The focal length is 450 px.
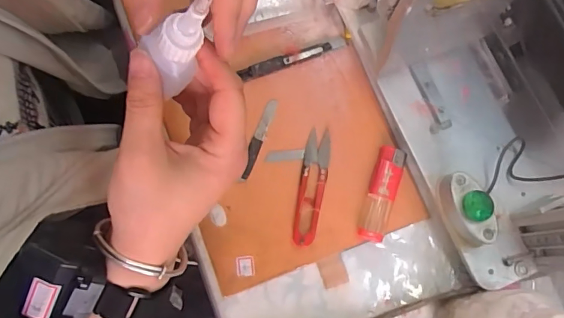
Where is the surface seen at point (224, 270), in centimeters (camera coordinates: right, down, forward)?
(-4.8, 9.2, 37.2)

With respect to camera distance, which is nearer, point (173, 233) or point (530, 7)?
point (173, 233)

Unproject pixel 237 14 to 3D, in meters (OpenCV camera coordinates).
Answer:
(-0.022, -0.072, 0.225)

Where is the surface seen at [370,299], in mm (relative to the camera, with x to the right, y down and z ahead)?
(72, 115, 368)

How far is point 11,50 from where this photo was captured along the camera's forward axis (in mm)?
306

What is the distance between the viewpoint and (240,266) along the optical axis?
14.60 inches

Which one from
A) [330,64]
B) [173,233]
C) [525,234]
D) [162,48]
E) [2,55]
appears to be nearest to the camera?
[162,48]

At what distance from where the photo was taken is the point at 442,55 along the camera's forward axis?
0.399 meters

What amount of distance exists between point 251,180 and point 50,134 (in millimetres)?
158

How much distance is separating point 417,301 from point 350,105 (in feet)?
0.578

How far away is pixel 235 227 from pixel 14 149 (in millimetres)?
174

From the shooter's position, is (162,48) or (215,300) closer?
(162,48)

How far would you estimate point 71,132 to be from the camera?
1.150 ft

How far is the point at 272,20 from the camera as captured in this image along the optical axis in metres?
0.423

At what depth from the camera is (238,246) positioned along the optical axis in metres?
0.376

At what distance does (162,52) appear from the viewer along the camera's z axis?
0.765 ft

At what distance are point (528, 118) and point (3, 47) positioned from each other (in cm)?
41.5

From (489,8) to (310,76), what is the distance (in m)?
0.156

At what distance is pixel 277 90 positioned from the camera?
1.343 feet

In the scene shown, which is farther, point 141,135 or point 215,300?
point 215,300

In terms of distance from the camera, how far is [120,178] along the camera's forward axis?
0.248 meters

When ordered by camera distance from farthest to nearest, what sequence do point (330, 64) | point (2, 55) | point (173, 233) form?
point (330, 64), point (2, 55), point (173, 233)

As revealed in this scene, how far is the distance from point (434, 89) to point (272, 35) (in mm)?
155
